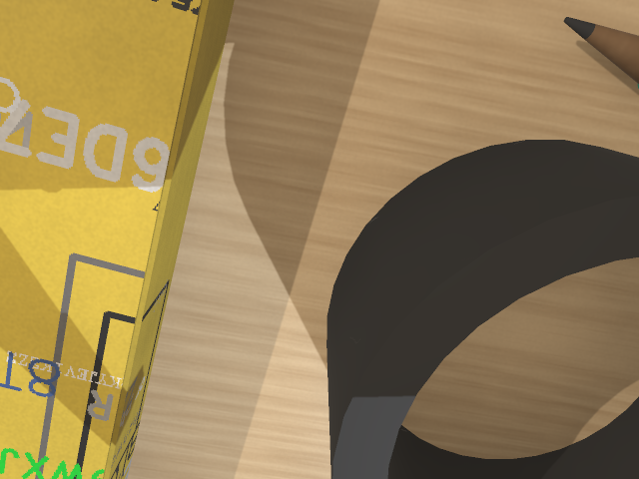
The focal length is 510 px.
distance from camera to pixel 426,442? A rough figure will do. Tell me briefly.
134 mm from the camera.
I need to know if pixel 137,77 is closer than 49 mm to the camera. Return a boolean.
False
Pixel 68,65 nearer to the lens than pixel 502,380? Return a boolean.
True
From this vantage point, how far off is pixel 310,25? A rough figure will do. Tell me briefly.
103 mm from the camera.
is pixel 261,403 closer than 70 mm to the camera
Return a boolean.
False
